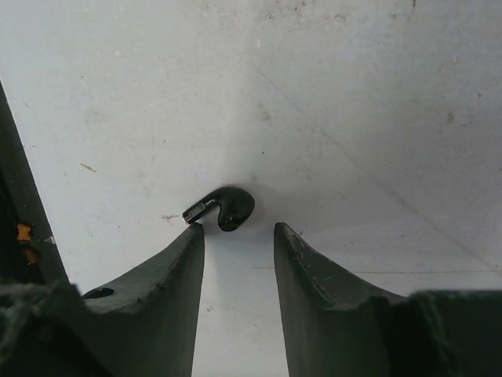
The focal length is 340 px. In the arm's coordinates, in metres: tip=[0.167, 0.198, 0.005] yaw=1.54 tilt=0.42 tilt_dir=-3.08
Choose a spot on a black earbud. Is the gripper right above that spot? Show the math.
Black earbud: pixel (229, 207)
Spot straight below the gripper: (237, 229)
Gap right in the picture ≈ -0.003 m
Gap up in the picture ≈ 0.012 m
Picture right, in the arm's axes = (cos(yaw), sin(yaw)) = (cos(1.54), sin(1.54)) = (0.031, 1.000)
Picture up, in the arm's axes = (-sin(yaw), cos(yaw)) = (-1.000, 0.031)
Move = gap right * picture right + gap up * picture up = -0.003 * (0.031, 1.000) + 0.012 * (-1.000, 0.031) = (-0.012, -0.003) m
Target = tip + move = (0.167, 0.198) + (-0.012, -0.003) = (0.155, 0.195) m
Length of the move = sqrt((-0.012)^2 + (-0.003)^2) = 0.012 m
Lined up (within 0.02 m)? 0.012 < 0.02, so yes
